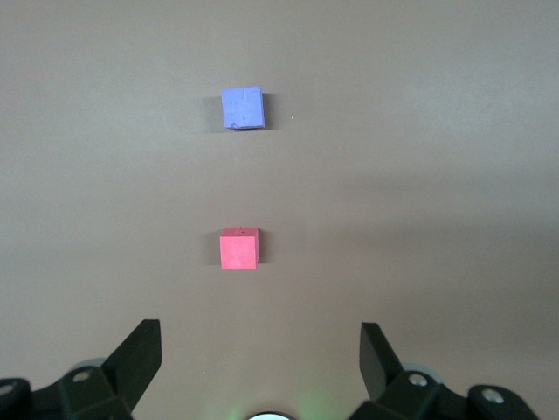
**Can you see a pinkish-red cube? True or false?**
true

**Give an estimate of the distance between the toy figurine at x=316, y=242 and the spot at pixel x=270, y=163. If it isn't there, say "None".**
None

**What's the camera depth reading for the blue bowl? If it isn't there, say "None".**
None

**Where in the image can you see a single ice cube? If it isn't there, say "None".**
None

